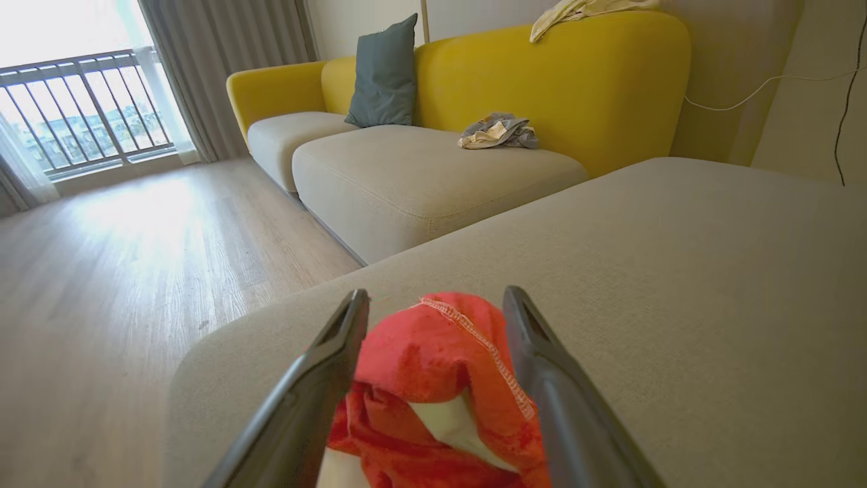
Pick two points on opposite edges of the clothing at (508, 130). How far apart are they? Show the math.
True span ≈ 18.7 cm
Opposite edges: (464, 130), (534, 130)
Apparent span = 534 − 464 = 70 px
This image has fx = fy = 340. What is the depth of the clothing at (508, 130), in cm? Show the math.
Depth = focal length × true span ÷ apparent span = 340 × 18.7 ÷ 70 = 90.8 cm
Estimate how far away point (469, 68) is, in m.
1.146
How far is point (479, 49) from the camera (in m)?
1.092
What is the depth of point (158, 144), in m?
2.752
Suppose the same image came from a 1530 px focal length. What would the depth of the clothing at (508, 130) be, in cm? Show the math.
Depth = focal length × true span ÷ apparent span = 1530 × 18.7 ÷ 70 = 408.7 cm
